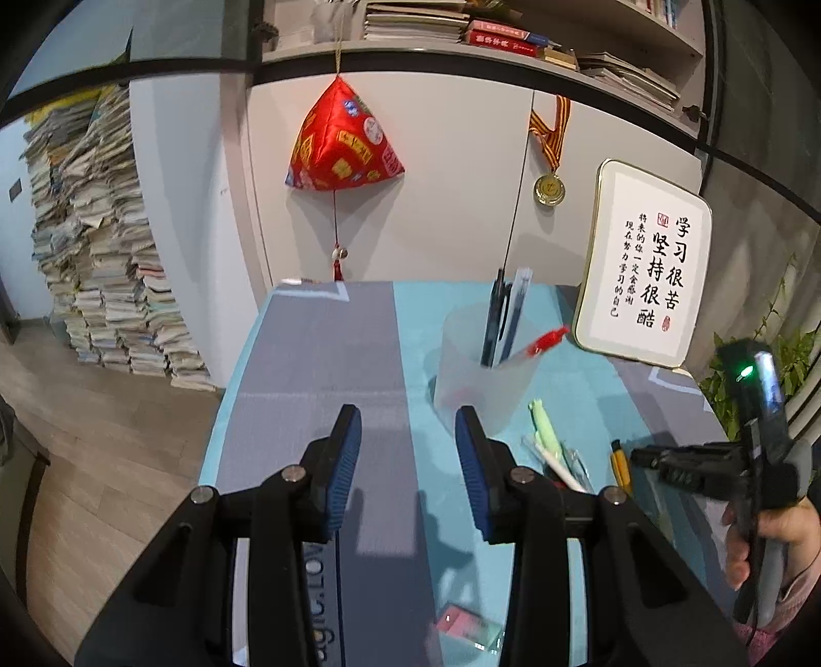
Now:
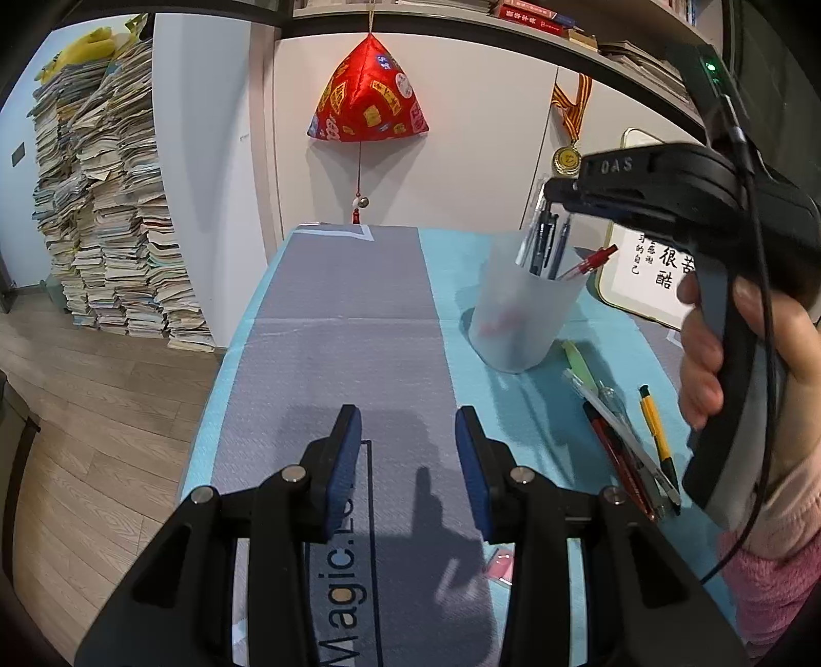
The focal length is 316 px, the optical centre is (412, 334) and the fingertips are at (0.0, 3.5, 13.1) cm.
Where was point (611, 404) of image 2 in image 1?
[573, 465]
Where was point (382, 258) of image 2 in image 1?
[356, 320]
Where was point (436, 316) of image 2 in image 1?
[404, 385]
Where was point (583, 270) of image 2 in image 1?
[531, 352]
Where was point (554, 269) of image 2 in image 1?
[508, 344]
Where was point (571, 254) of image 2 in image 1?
[529, 326]
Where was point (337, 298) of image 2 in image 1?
[311, 370]
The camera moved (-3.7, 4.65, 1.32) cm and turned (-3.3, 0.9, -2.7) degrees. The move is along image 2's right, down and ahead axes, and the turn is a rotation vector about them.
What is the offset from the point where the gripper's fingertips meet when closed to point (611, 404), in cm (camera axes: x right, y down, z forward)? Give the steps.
In image 1: (573, 465)
Lens distortion: too large to triangulate
Depth ~ 22.8 cm
Right of the camera ~ 17.2 cm
Down from the camera ~ 6.0 cm
From the fingertips = (right, down, depth) - fingertips = (17.2, 6.0, 22.8) - (0.0, 3.5, 13.1) = (17.2, 2.5, 9.7) cm
Would closing now pinch that exact spot? no
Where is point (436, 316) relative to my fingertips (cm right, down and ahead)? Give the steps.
In image 1: (404, 385)
Lens distortion: small
Without the rotation = (404, 385) rotated by (3.3, -0.9, 2.7) degrees = (397, 366)
Shift in y = 366 - 316 = 50 px
Pixels from centre = 366 - 334 = 32 px
Depth = (focal length * move down - pixels from centre * move ahead) / shift = (316 * 4.65 - 32 * 1.32) / 50 = (1469.4 - 42.24) / 50 = 1427.16 / 50 = 28.5 cm
Right of the camera = (x - centre x) * depth / focal length = (436 - 412) * 28.5 / 316 = 2.2 cm
Down from the camera = (y - centre y) * depth / focal length = (316 - 334) * 28.5 / 316 = -1.6 cm
From the fingertips = (right, down, depth) - fingertips = (2.2, -1.6, 28.5) - (0.0, 3.5, 13.1) = (2.2, -5.1, 15.4) cm
Would closing now pinch that exact spot? no
